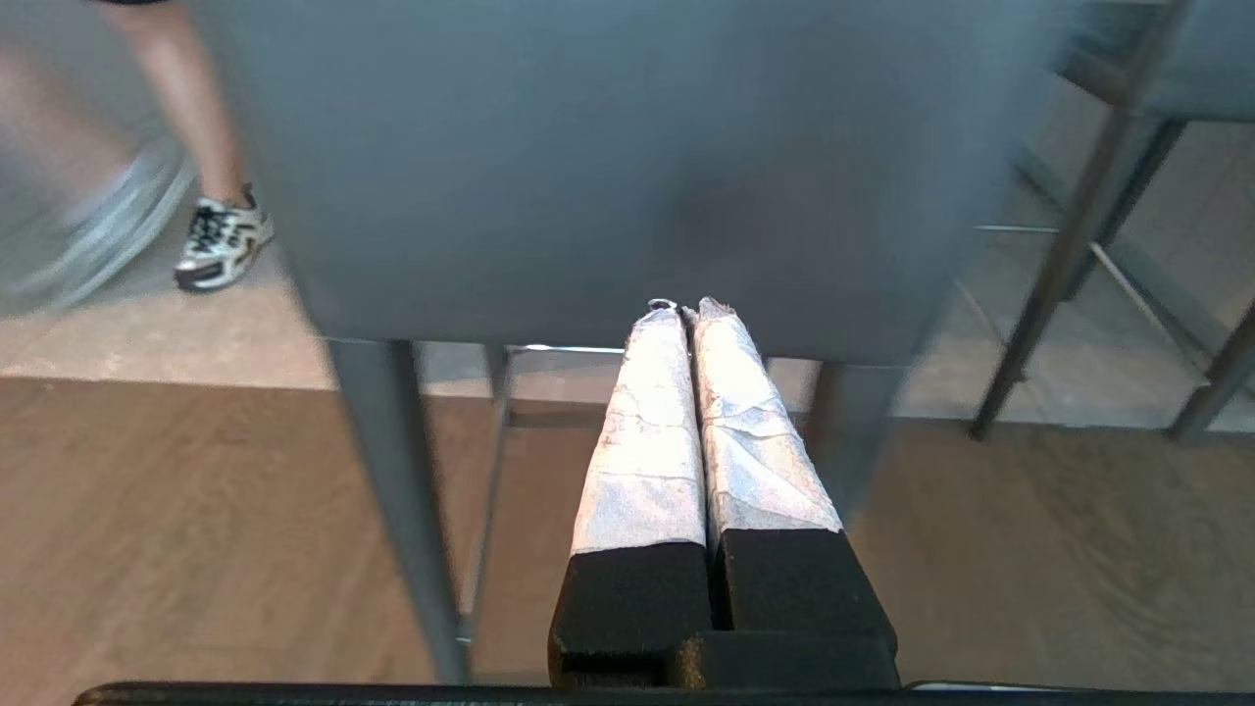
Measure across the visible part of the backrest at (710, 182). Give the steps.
Real size ≈ 35.2 cm
Endpoints: (260, 182), (998, 182)
Size in the image = 998 - 260 = 738 px
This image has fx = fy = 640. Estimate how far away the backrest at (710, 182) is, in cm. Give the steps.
Distance from the camera = focal length · real size / size in the image = 640 · 35.2 / 738 = 30.5 cm
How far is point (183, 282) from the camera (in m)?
1.27
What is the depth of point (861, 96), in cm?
27.5
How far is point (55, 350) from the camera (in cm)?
113.4
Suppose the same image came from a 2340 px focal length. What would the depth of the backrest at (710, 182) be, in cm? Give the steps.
Distance from the camera = focal length · real size / size in the image = 2340 · 35.2 / 738 = 111.6 cm
